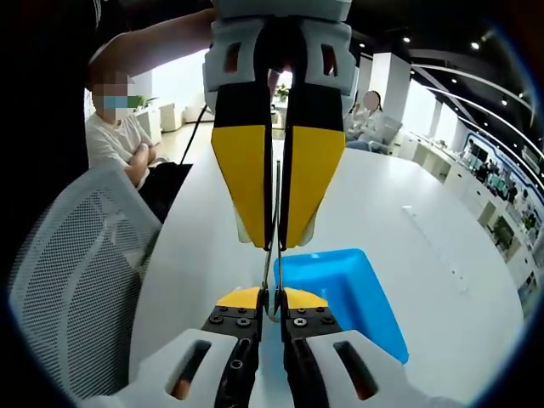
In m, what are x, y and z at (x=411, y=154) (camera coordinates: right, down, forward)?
(2.290, -0.885, 2.256)

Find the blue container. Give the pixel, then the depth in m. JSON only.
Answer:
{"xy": [349, 297], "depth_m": 0.207}

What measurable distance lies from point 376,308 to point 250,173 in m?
0.212

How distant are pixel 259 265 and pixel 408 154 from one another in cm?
327.6

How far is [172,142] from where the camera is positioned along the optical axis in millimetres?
2761

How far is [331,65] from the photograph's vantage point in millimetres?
62

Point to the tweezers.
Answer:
[276,204]

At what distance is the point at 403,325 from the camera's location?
0.166 meters

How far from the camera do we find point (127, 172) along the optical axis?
519mm

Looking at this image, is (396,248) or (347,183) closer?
(396,248)

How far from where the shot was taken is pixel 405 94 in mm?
2721

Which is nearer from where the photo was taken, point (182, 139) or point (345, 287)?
point (345, 287)

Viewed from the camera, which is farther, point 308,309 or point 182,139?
point 182,139

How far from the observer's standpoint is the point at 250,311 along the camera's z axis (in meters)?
0.076

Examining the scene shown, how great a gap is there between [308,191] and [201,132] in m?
3.796

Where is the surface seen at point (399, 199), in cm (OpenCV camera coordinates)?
(37.5, -2.4, 44.2)

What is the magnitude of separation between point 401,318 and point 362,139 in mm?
2179

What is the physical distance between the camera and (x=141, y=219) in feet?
0.805

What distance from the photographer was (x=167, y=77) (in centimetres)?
287.2
